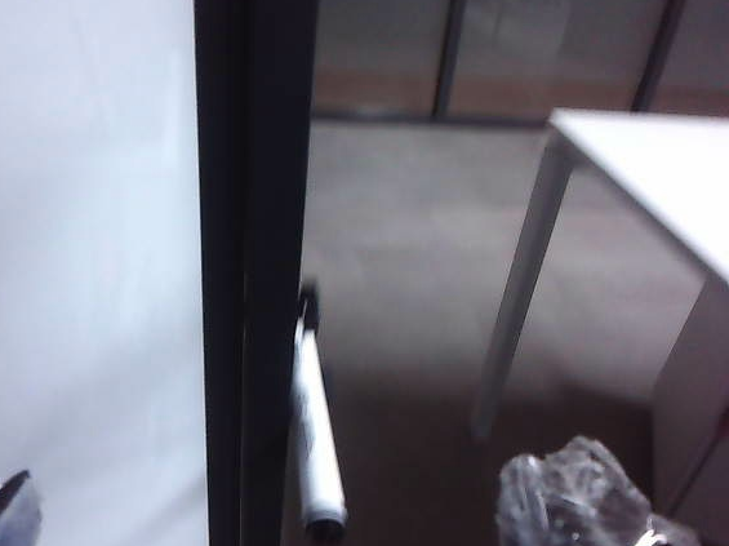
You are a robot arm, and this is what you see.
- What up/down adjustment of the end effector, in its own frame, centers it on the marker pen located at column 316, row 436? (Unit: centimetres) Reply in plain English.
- Move the gripper 11.6 centimetres down.
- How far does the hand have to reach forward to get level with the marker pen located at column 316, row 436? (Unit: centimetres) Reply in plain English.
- 10.8 centimetres forward.
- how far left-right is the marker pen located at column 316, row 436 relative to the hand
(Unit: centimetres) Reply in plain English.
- About 0.4 centimetres right, I think.
